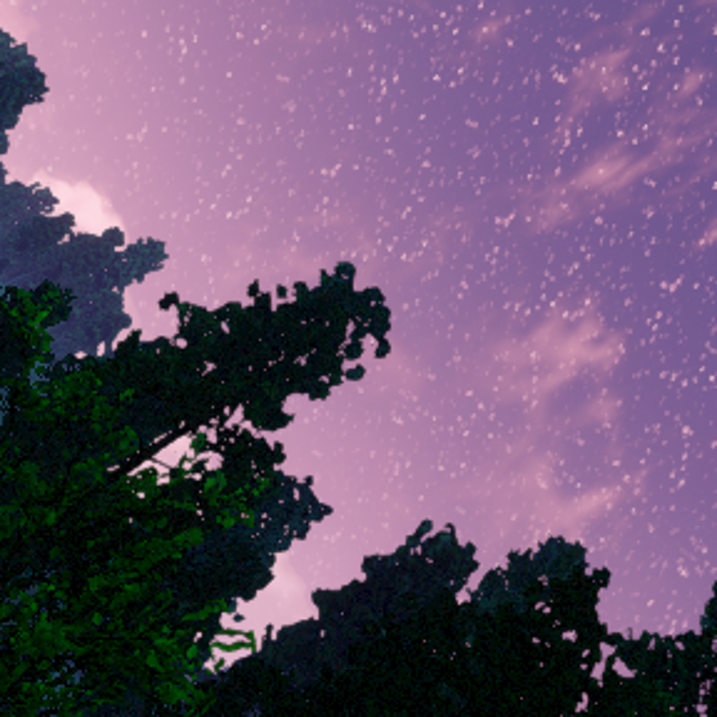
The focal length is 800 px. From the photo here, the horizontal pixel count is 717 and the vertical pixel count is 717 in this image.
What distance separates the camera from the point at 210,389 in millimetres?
67079

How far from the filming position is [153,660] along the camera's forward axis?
10912 mm

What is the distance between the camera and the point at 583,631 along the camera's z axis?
183 feet

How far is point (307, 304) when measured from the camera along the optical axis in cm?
7920

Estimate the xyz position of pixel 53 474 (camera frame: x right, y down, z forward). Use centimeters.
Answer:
(-2804, 1159, 7789)

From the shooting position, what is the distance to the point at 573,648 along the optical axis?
2077 inches

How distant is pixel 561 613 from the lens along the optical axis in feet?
181

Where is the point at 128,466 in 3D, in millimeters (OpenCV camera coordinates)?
(-18142, 9338, 66457)

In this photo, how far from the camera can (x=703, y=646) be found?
5477 cm

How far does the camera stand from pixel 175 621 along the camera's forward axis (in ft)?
218

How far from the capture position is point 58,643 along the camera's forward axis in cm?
911
